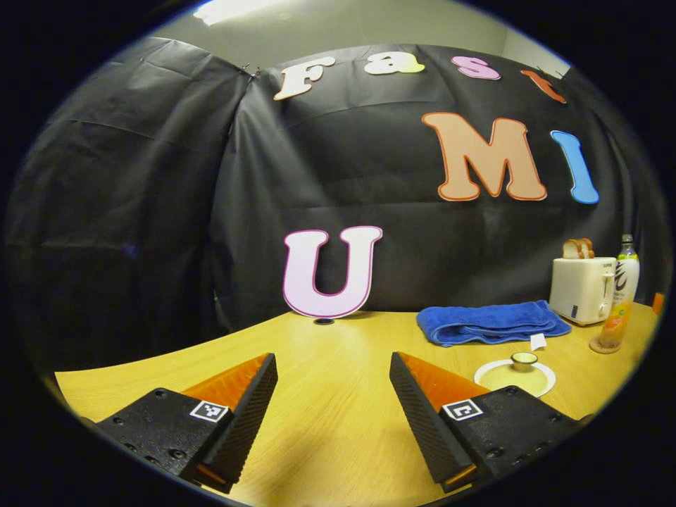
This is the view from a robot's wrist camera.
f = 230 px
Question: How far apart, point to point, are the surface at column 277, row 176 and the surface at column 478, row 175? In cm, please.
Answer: 65.6 cm

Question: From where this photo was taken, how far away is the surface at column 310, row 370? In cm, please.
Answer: 28.6 cm

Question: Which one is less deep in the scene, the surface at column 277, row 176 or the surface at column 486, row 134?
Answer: the surface at column 486, row 134

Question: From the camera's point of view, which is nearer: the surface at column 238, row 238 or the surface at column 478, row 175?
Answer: the surface at column 478, row 175

